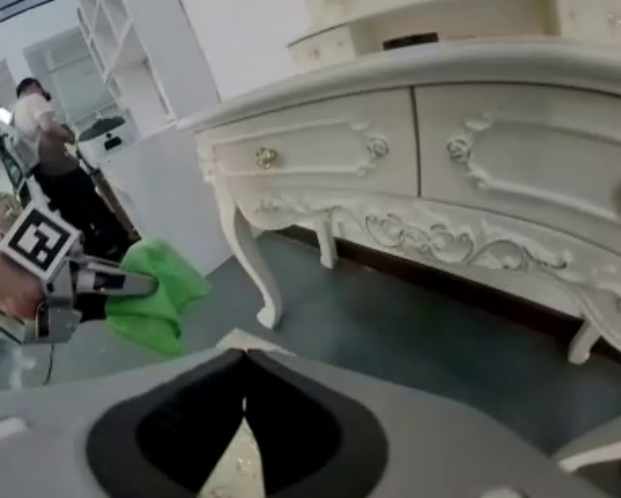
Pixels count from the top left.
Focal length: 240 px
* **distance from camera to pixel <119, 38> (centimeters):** 72.7
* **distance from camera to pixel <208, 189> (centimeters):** 111.9
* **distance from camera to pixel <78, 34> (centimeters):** 139.9
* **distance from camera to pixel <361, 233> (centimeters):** 37.1
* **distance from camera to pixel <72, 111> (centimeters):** 230.3
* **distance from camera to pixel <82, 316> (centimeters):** 21.3
